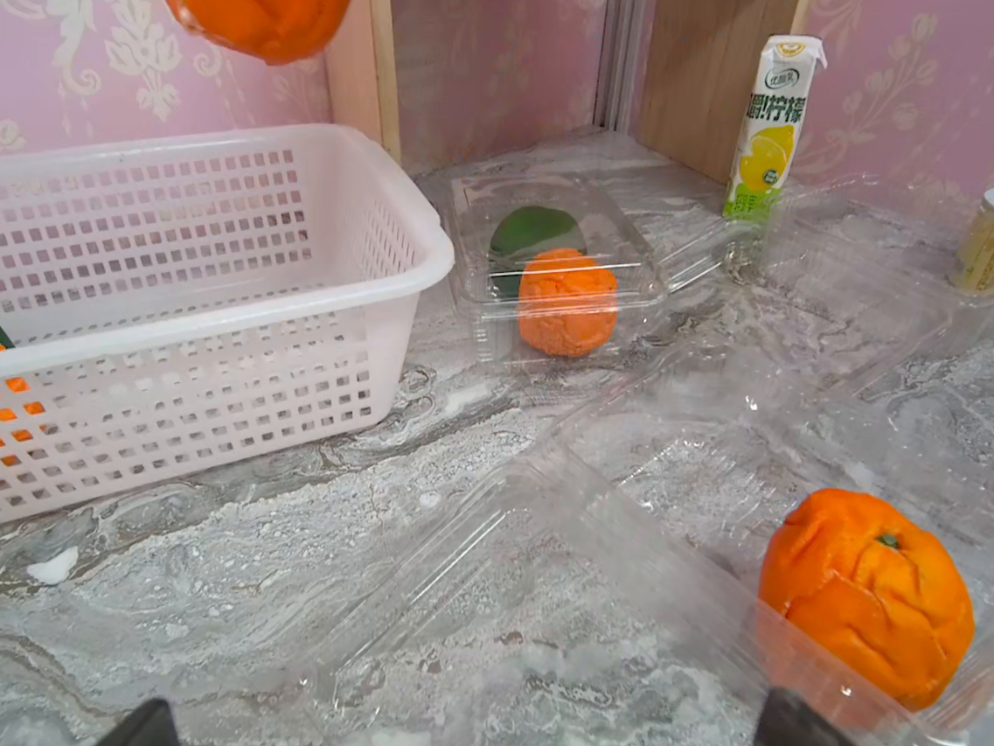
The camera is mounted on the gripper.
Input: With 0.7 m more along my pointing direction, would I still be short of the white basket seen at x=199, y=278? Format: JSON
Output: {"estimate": false}
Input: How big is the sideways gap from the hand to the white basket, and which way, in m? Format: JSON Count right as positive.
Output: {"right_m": -0.209}
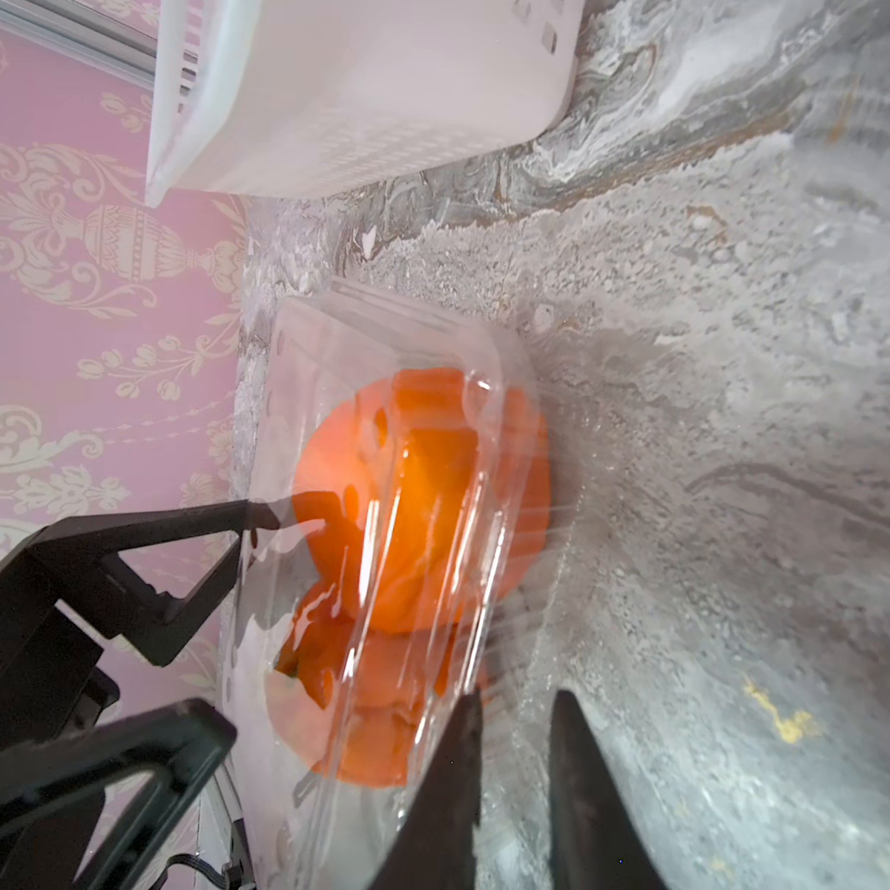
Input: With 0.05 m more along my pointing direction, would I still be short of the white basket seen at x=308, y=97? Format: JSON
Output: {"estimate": true}
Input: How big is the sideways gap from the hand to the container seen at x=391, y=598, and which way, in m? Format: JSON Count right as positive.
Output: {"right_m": -0.032}
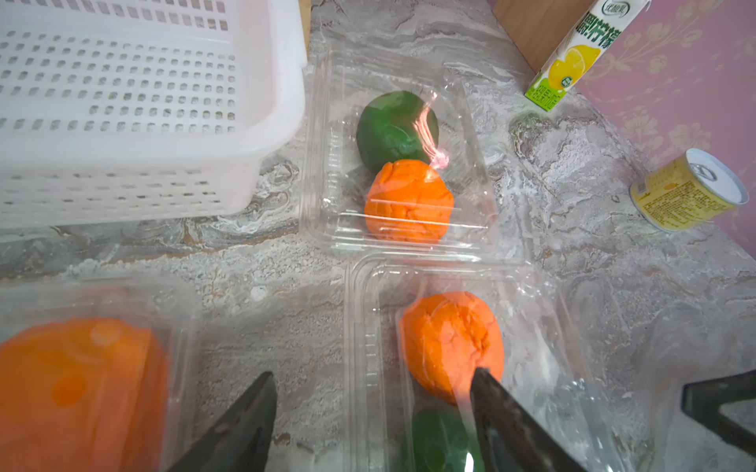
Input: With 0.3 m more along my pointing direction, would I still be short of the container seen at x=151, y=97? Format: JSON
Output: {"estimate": false}
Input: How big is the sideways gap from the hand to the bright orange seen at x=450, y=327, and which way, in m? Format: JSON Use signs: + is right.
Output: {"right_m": 0.044}
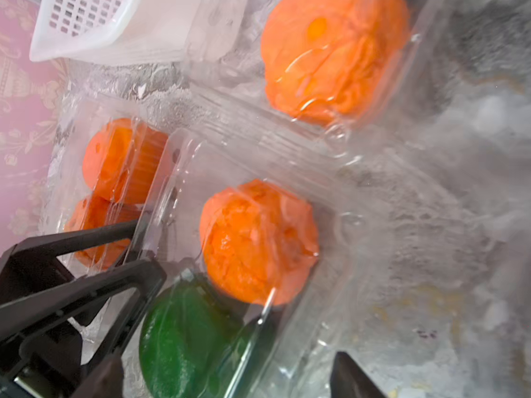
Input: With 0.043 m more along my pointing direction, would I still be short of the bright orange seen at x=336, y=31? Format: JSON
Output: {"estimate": true}
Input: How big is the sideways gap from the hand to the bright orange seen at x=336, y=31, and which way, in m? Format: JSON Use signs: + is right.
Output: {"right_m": 0.047}
